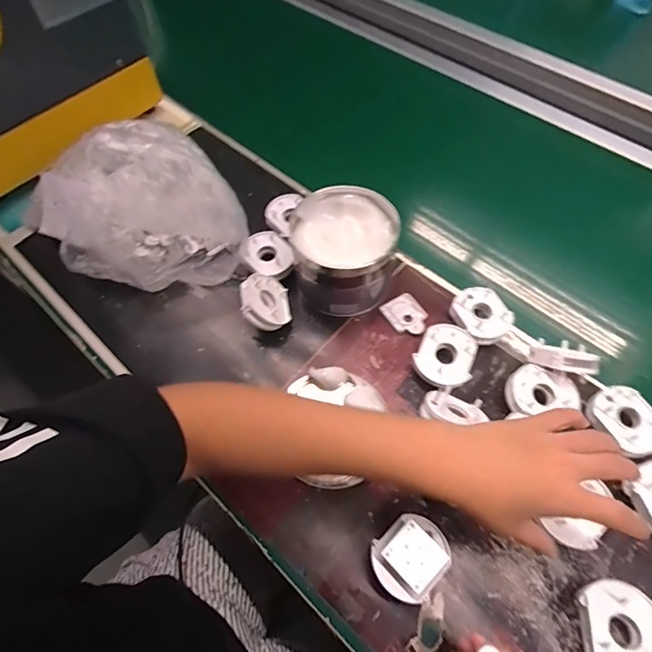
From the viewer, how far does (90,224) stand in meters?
0.533

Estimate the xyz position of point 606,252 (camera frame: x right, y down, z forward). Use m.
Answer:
(0.577, -0.152, 0.885)

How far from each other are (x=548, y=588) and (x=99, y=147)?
2.317 ft

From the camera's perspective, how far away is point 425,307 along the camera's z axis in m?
0.561

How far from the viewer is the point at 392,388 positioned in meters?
0.508

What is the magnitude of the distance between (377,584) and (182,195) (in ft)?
1.697

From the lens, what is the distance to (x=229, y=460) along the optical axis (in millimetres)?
344

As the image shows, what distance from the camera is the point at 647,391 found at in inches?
35.28

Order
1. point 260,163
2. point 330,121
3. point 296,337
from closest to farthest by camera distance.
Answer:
point 296,337, point 260,163, point 330,121

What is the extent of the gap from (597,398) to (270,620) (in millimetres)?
513

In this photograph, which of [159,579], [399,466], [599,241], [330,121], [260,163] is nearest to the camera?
[399,466]

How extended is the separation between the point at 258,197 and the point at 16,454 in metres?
0.512

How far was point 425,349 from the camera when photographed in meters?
0.498

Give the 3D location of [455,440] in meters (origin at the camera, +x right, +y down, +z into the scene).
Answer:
(0.099, 0.087, 0.329)

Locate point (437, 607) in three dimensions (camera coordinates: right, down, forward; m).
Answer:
(0.104, 0.263, 0.402)

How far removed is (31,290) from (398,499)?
0.571 m

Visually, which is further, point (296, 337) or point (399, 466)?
point (296, 337)

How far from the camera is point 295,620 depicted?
58.8cm

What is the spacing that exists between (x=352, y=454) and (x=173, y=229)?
402mm

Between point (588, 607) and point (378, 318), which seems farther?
point (378, 318)

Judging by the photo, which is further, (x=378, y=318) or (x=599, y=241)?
(x=599, y=241)

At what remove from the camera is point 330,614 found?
0.402m

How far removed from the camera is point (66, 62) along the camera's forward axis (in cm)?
65.0
